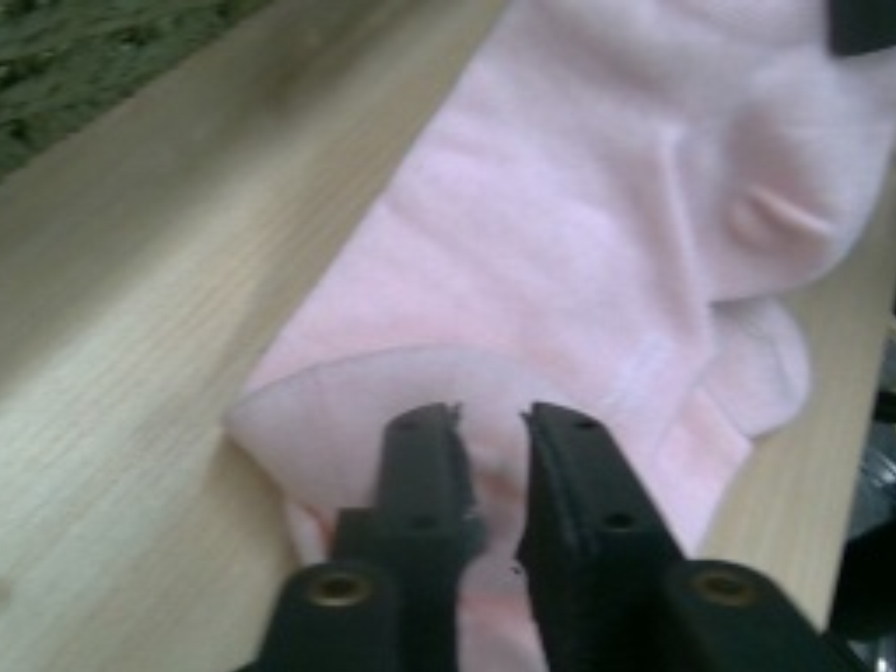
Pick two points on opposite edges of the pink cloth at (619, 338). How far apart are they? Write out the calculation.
True span ≈ 10.7 cm
Edges: (392, 179), (753, 432)
Span in pixels = √((753 - 392)² + (432 - 179)²) = 441 px
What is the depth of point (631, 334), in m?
0.165
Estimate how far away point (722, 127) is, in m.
0.153
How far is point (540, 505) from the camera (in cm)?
9.3
